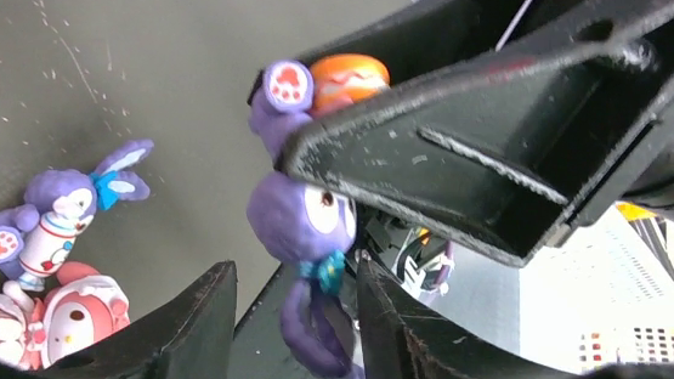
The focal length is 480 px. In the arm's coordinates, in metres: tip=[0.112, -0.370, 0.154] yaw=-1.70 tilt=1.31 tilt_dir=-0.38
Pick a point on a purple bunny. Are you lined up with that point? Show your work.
Purple bunny: at (27, 239)
Where the gripper would land if it went straight down: (294, 272)
Offset right in the picture ≈ -0.055 m
Offset up in the picture ≈ 0.022 m
Picture right, in the arm's axes = (cos(yaw), sin(yaw)) = (cos(-1.70), sin(-1.70)) = (-0.129, -0.992)
Picture up, in the arm's axes = (-sin(yaw), cos(yaw)) = (0.992, -0.129)
Move = offset right * picture right + offset up * picture up = -0.055 * (-0.129, -0.992) + 0.022 * (0.992, -0.129) = (0.029, 0.052) m
Target = tip + move = (0.112, -0.370) + (0.029, 0.052) = (0.141, -0.318) m
Distance to move = sqrt(0.029^2 + 0.052^2) = 0.060 m
Lined up (within 0.02 m)? 0.060 >= 0.02, so no
